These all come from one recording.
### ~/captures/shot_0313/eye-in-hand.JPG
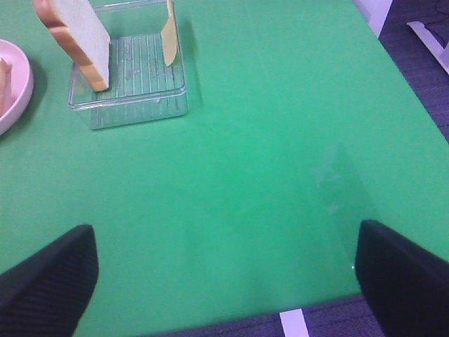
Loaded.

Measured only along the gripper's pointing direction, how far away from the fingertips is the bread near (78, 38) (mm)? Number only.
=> 323
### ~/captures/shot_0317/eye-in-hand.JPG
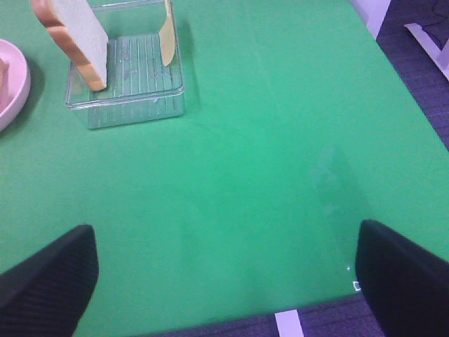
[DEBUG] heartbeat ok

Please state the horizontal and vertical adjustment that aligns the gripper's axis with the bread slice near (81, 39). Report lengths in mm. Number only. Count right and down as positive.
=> [-160, -52]
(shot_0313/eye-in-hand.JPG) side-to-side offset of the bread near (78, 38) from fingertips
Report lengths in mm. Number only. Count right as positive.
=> -159
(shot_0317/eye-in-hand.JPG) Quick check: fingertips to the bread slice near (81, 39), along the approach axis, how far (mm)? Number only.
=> 339
